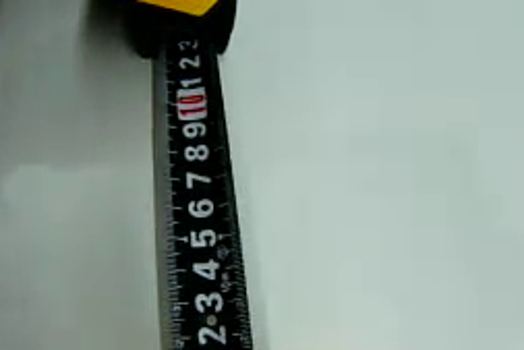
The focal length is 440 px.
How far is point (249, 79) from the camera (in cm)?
17.5
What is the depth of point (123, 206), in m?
0.152
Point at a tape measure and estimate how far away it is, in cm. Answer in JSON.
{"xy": [210, 346], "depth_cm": 10.9}
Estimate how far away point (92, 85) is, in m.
0.175
